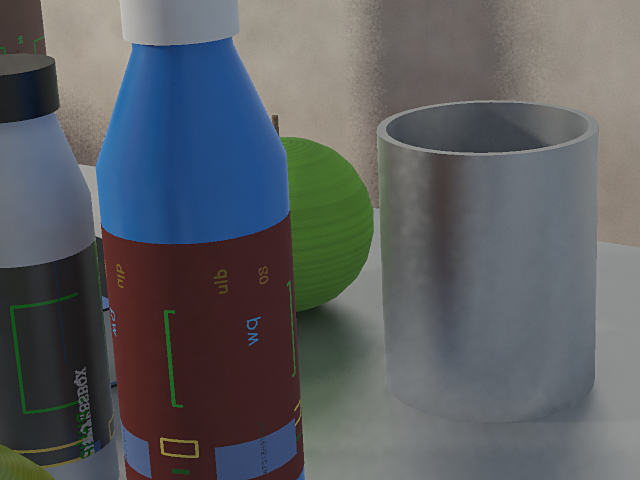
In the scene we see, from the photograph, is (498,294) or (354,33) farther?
(354,33)

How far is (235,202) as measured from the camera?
36.0 centimetres

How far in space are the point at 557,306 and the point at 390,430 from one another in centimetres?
6.6

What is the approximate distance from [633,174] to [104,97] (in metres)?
0.372

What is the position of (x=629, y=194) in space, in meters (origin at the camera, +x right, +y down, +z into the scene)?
(0.166, -0.024, 0.769)

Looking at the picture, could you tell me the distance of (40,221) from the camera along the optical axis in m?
0.390

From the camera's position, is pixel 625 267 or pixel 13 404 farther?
pixel 625 267

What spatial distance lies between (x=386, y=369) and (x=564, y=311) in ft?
0.222

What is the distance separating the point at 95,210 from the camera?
69.9 centimetres

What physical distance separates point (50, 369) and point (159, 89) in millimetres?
94

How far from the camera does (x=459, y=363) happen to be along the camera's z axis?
456 mm

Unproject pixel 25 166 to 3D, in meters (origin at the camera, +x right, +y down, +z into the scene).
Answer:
(-0.080, -0.020, 0.389)

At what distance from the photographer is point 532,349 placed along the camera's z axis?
0.453 m

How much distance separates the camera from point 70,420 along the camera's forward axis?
16.16 inches

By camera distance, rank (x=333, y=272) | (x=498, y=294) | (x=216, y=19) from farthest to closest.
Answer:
(x=333, y=272), (x=498, y=294), (x=216, y=19)

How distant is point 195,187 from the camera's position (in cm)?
35.5

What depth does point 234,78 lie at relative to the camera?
36.3 centimetres
